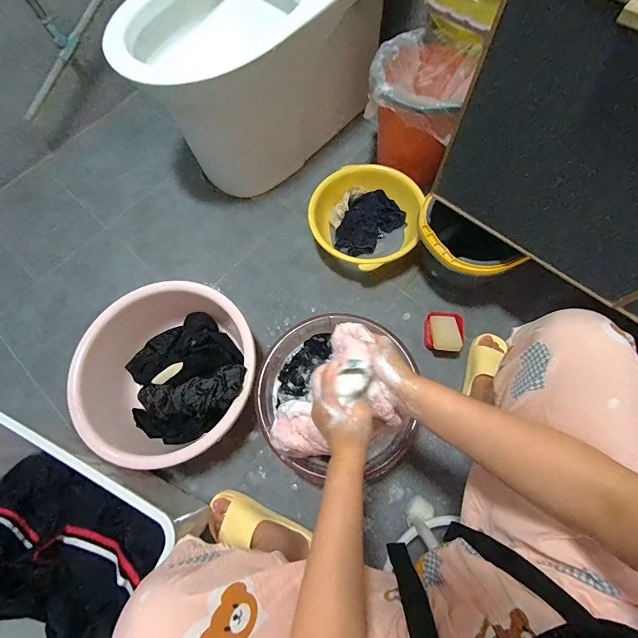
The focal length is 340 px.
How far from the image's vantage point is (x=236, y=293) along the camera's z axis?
36.76 inches

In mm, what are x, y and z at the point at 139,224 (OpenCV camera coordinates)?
(-538, -284, 1016)

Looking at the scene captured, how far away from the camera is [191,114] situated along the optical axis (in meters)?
0.87

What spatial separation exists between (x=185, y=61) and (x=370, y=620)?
38.68 inches

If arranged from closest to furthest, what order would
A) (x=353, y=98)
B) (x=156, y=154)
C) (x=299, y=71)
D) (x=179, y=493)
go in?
1. (x=179, y=493)
2. (x=299, y=71)
3. (x=353, y=98)
4. (x=156, y=154)

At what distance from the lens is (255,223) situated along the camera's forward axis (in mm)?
993

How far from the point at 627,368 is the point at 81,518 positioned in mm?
920

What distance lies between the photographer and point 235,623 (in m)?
0.32

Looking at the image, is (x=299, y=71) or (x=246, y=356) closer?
(x=246, y=356)

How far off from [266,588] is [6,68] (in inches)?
55.85

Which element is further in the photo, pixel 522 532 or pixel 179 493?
pixel 179 493

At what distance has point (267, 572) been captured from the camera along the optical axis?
0.36 meters

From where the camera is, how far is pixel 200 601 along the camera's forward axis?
317 millimetres

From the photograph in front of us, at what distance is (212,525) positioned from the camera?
710 mm

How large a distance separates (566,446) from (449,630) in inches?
9.15

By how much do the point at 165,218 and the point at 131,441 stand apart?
64.1 cm

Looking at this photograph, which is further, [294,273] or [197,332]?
[294,273]

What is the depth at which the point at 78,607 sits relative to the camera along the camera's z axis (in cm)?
58.5

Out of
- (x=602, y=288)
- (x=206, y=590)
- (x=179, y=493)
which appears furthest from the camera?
(x=179, y=493)

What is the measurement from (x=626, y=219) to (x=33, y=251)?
1368 millimetres

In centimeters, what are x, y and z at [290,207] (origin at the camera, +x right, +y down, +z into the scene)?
(-8.4, -33.3, 100.8)

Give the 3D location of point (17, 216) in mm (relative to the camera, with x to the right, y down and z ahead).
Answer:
(-920, -314, 1034)

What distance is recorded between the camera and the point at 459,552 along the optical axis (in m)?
0.43
